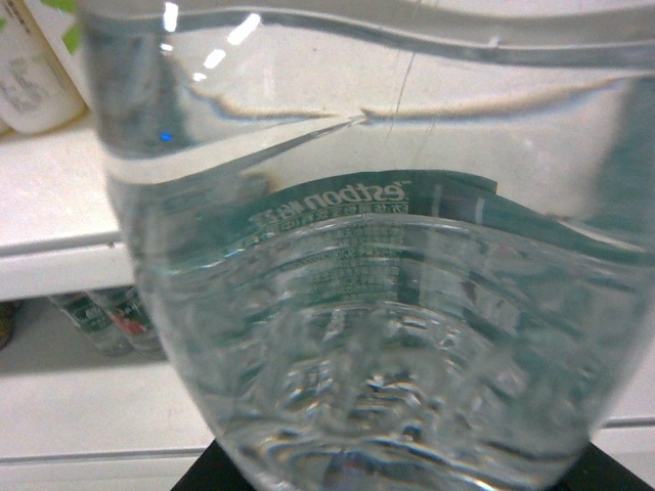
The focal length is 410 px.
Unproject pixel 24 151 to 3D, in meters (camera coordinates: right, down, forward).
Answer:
(-0.254, -0.086, 0.330)

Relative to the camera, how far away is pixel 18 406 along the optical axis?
20.14 inches

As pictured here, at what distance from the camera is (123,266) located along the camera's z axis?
0.759 ft

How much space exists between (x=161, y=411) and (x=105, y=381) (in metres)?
0.104

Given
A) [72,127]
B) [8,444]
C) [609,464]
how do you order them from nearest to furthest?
[609,464] < [72,127] < [8,444]

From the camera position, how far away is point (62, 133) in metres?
0.342

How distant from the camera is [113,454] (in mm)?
447

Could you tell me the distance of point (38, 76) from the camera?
12.43 inches

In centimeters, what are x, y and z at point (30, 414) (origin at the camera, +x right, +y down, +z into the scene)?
(-37.5, 19.4, 50.0)

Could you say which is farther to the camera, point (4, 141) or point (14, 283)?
point (4, 141)

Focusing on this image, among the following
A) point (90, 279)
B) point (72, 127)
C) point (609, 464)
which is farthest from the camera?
point (72, 127)

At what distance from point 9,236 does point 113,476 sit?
0.330m

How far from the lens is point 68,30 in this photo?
11.18 inches

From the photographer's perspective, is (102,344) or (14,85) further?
(102,344)

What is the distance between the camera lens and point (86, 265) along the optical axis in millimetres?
233

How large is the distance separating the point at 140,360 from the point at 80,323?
88 mm

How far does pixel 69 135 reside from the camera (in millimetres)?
338

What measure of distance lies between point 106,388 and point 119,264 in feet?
1.171

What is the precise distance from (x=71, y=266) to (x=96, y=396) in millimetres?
345

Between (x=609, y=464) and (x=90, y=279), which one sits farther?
(x=90, y=279)

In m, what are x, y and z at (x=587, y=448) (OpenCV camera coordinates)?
(0.044, 0.034, 0.071)

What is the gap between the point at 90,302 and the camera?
0.467 metres

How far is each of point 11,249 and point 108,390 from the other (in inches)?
13.03
